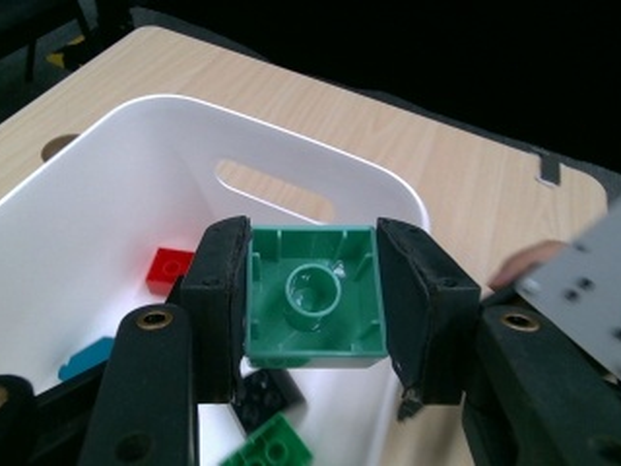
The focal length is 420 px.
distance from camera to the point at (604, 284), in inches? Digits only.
7.1
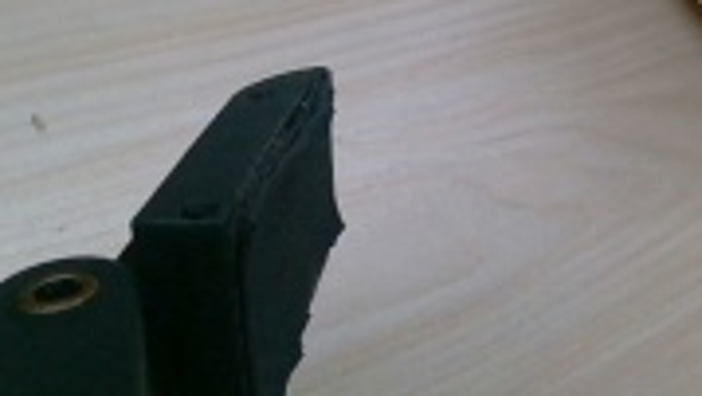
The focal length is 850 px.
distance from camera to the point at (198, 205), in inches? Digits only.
3.0
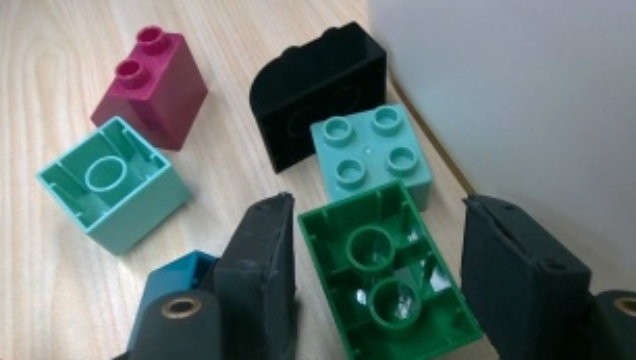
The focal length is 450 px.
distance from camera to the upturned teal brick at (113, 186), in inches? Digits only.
5.6
